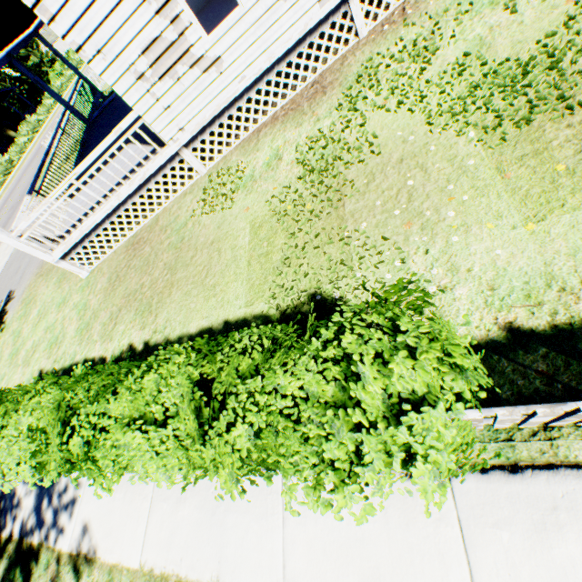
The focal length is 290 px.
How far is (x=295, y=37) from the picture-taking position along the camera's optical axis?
6.28 meters

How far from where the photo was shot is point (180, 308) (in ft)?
19.5

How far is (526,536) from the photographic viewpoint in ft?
7.47

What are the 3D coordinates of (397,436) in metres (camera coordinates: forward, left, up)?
(1.54, -0.56, -0.77)

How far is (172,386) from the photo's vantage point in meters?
2.75

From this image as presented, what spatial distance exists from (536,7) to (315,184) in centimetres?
427

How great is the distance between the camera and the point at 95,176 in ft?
32.5

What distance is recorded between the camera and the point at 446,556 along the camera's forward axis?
2.46m

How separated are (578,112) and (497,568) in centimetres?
491

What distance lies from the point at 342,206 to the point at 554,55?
11.2ft

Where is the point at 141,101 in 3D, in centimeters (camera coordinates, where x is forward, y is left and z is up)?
(635, 326, 414)

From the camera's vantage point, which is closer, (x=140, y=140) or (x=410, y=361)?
(x=410, y=361)

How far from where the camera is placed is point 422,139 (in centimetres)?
461

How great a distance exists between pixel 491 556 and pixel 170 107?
8.75 metres

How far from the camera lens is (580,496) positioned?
2.23m

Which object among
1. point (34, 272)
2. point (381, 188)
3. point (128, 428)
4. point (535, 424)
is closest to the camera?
point (535, 424)

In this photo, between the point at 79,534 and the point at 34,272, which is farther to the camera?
the point at 34,272

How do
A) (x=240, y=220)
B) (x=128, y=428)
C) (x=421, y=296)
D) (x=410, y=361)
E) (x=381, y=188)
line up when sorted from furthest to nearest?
(x=240, y=220) > (x=381, y=188) > (x=128, y=428) > (x=421, y=296) > (x=410, y=361)

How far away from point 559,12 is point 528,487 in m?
6.37

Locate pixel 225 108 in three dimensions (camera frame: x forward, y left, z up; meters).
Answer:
(7.03, 1.57, 4.40)

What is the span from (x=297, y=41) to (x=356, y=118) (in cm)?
264

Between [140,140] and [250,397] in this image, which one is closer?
[250,397]

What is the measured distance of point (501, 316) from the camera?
3.06m
